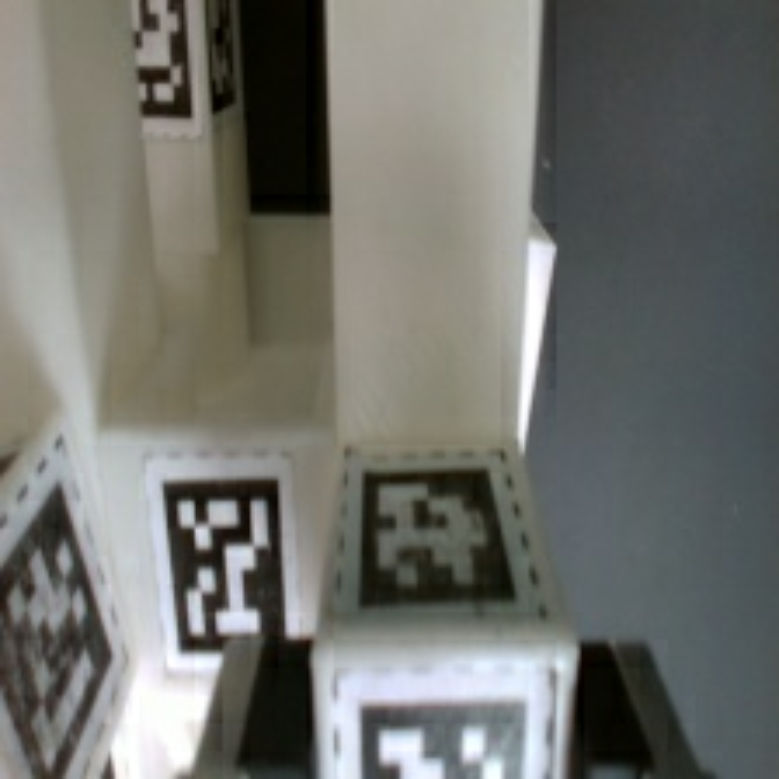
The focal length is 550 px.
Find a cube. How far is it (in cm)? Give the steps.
Location: (446, 648)
Edges: (325, 613), (561, 613)
Apparent size = 561 - 325 = 236 px
Physical size: about 2.7 cm
Distance from the camera = focal length * physical size / apparent size = 550 * 2.7 / 236 = 6.3 cm
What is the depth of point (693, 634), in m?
0.218
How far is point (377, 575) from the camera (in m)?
0.066
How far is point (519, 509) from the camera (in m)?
0.074
